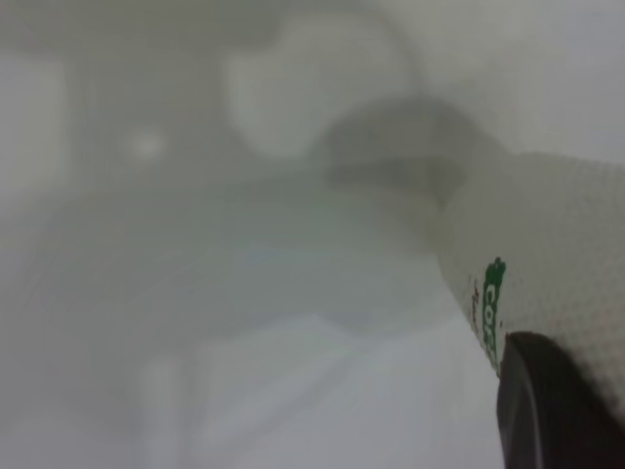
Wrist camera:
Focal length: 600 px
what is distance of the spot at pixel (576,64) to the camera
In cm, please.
24.5
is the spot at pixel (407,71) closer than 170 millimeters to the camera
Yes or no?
no
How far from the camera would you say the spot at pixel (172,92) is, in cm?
20.0
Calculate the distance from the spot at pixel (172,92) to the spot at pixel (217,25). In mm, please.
27
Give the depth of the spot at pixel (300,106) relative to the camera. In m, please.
0.215
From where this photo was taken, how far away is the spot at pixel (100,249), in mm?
206
